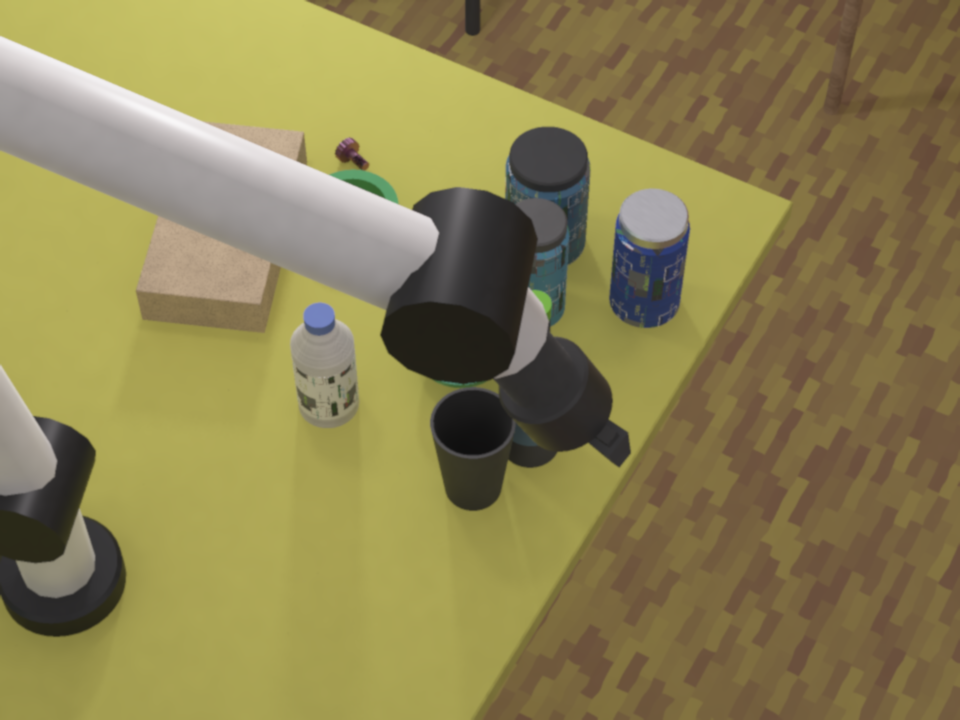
1. How far back from the lens is the cup located at column 472, row 434 in m? A rough figure will do.
1.9 metres or so.
2. What's the distance to the bottle located at column 324, row 368 from the camera position in m? A rough figure will do.
1.9 metres or so.
3. Tell me the distance from the viewpoint to the point at column 657, row 292. Answer in m. A rough figure will do.
The camera is 2.0 metres from the point at column 657, row 292.
4. Straight-line distance, the bottle located at column 324, row 368 to the point at column 771, row 626 in m? A rough figure will do.
About 1.2 metres apart.
5. Find the distance between the jar located at column 649, row 258 and the bolt located at column 351, row 153. Answer in m. A rough figure will do.
They're about 0.4 metres apart.
6. Do you think the jar located at column 649, row 258 or the point at column 734, row 534 is closer to the camera?
Pretty sure it's the jar located at column 649, row 258.
